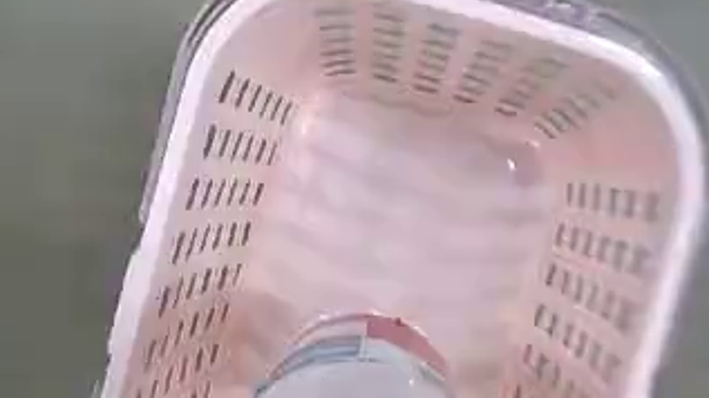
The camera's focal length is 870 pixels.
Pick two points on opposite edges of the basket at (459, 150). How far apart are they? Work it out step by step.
Actual span ≈ 19.7 cm
Opposite edges: (136, 253), (649, 385)
Span in pixels = sqrt((649 - 136)^2 + (385 - 253)^2) = 530 px
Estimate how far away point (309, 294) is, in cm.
48.0
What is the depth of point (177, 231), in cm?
34.2
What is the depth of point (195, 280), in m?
0.399
